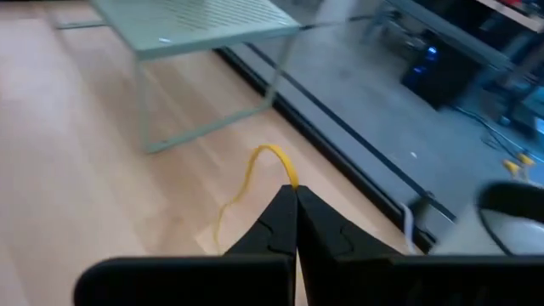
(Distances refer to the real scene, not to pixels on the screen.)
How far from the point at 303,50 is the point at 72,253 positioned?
251.6 centimetres

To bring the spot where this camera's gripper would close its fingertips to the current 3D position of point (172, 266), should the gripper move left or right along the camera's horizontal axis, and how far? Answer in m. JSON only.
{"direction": "left", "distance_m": 0.023}

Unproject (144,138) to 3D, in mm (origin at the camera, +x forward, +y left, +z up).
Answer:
(348, 159, 16)

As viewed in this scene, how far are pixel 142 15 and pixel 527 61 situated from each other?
3757mm

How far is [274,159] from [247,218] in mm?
108

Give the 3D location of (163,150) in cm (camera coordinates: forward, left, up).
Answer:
(37.2, 14.5, 0.3)

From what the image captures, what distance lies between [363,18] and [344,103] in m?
2.029

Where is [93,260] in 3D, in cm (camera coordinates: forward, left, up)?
(26.7, 17.3, -10.6)

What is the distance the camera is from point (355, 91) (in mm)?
2299

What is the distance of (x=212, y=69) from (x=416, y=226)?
0.426 meters

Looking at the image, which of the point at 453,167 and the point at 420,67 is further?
the point at 420,67

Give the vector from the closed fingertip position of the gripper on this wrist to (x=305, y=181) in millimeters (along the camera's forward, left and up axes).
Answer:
(299, -41, -25)

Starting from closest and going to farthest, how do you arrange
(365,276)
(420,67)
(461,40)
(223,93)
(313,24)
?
(365,276) < (223,93) < (461,40) < (420,67) < (313,24)

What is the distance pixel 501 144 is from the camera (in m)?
2.408

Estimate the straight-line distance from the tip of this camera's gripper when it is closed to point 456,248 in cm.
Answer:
20.3

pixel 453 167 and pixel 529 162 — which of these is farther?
pixel 529 162

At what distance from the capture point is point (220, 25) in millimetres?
321

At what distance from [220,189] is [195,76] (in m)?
0.237

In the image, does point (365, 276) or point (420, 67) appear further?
point (420, 67)

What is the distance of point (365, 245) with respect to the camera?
0.062m

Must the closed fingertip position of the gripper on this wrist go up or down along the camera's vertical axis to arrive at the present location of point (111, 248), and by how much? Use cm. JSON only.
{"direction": "down", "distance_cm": 8.0}

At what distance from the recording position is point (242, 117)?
1.499 ft

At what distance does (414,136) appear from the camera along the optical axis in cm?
210.3

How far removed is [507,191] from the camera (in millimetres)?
239

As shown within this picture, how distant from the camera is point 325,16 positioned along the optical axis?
319.4 cm

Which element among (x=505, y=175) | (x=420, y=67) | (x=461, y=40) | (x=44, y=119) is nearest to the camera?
(x=44, y=119)

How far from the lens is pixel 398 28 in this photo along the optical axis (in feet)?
9.663
